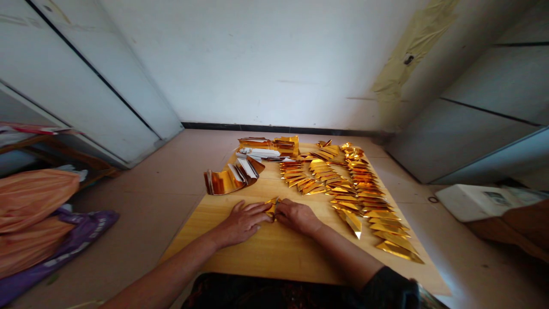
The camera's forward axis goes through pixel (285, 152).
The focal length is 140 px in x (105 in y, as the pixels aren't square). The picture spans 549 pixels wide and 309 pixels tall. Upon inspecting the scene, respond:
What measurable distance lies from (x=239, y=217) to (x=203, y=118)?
1.68 m

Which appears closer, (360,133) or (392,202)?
(392,202)

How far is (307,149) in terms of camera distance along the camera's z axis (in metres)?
0.64

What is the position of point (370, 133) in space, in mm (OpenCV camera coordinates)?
(1079, -328, 1714)

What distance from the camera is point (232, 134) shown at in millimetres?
1966

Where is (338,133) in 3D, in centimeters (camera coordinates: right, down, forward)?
(73.3, -35.6, 185.1)

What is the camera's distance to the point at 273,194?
0.43 metres

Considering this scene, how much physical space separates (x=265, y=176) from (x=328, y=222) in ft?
0.88

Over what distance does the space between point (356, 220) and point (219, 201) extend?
0.40 metres

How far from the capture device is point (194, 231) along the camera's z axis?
0.34 m

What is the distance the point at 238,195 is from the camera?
426 mm

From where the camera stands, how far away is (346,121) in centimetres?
157.7

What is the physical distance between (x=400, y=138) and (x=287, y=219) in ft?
5.28

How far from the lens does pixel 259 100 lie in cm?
140.2

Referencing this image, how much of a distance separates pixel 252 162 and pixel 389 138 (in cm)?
164.9

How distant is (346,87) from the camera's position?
1318 millimetres

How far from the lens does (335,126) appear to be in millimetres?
1622

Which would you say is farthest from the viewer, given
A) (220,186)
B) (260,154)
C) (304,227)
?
(260,154)

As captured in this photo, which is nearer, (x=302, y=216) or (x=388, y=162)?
(x=302, y=216)

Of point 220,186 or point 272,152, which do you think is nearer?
point 220,186

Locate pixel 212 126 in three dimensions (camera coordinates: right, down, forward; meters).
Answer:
(-0.908, -0.431, 1.688)

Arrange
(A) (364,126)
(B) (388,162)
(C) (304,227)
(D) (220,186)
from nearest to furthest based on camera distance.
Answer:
1. (C) (304,227)
2. (D) (220,186)
3. (B) (388,162)
4. (A) (364,126)

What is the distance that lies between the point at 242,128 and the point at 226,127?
20.0cm
